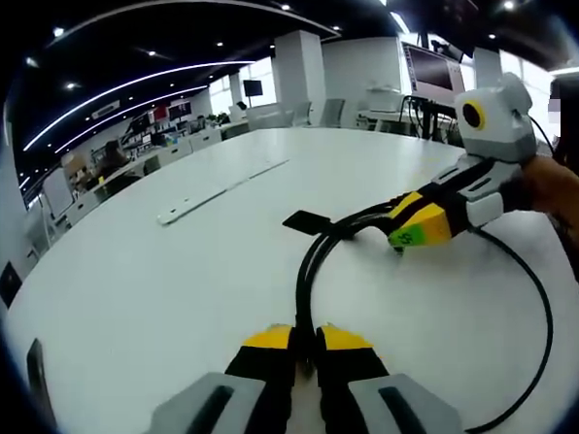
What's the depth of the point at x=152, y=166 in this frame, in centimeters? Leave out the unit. 200.9
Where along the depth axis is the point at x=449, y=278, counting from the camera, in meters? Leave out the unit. 0.128
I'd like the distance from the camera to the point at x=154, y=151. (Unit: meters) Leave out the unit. 1.812
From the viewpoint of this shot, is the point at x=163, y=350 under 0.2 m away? Yes
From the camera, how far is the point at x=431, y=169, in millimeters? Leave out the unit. 329
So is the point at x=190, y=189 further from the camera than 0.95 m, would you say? No
